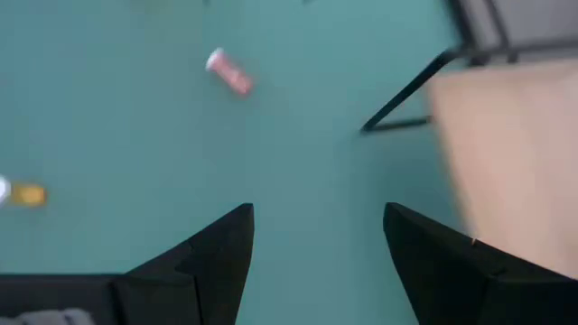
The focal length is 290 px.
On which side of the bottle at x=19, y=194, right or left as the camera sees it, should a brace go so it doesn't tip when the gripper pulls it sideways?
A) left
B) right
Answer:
B)
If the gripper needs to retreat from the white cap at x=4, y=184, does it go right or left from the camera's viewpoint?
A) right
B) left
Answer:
A)
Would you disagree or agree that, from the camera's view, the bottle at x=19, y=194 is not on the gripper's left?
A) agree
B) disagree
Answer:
B)
